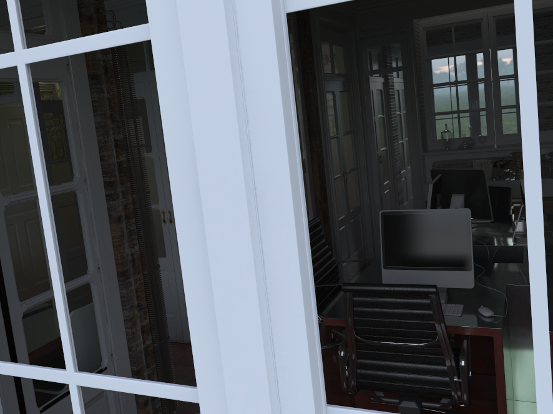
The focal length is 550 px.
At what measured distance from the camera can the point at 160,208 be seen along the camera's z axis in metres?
4.51

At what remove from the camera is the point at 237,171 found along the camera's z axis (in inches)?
27.9

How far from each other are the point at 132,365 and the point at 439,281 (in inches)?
64.9

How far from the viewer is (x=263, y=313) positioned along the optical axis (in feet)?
2.43

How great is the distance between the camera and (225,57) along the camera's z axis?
0.68m

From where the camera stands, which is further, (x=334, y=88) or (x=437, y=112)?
(x=437, y=112)

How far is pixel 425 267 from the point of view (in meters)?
3.01

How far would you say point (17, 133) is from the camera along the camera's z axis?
2.21 meters

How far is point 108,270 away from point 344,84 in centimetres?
397

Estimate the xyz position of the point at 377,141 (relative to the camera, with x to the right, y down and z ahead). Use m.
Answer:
(1.29, -0.84, 7.08)

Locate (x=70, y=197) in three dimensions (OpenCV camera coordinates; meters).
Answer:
(-0.92, -0.04, 2.46)

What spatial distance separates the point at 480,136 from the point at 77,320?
4.93 m

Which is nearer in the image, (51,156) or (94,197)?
(51,156)

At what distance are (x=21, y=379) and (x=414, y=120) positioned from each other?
4908 millimetres

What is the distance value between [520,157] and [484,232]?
1905 millimetres

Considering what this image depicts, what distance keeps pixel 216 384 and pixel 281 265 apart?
218 millimetres

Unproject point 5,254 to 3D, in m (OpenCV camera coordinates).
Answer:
(-1.05, 0.18, 2.14)

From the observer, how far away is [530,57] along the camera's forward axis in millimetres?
580

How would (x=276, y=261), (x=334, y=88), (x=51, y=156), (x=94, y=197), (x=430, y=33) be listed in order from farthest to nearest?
(x=430, y=33) → (x=334, y=88) → (x=94, y=197) → (x=51, y=156) → (x=276, y=261)

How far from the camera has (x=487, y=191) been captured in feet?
14.2

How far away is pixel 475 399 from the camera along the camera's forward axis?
3.38 metres

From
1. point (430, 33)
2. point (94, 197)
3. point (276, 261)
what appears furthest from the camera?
point (430, 33)
